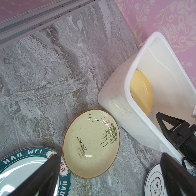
(1) Is the cream sprig plate near (x=90, y=145) leftwards compared to the claw? (yes/no)
Solution: yes
(2) Please estimate how far the cream sprig plate near (x=90, y=145) lies ahead of the gripper tips along its pointing axis. A rough figure will do.
Solution: 176 mm
